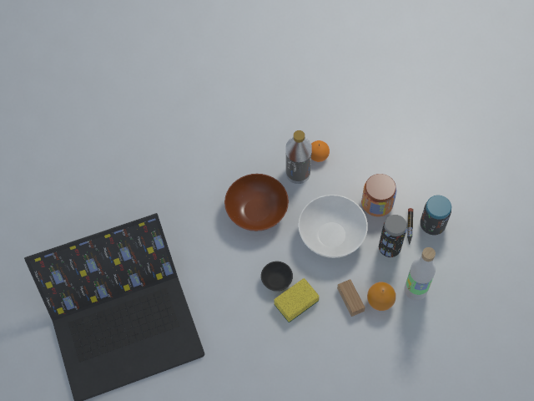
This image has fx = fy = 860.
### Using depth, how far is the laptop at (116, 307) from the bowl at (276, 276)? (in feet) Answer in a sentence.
The laptop at (116, 307) and the bowl at (276, 276) are 1.4 feet apart.

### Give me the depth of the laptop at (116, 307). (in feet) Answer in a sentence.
The range from the camera to the laptop at (116, 307) is 7.3 feet.

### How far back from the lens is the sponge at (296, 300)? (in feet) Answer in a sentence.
The camera is separated from the sponge at (296, 300) by 7.2 feet.

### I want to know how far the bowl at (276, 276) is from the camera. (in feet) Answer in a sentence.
The depth of the bowl at (276, 276) is 7.4 feet.

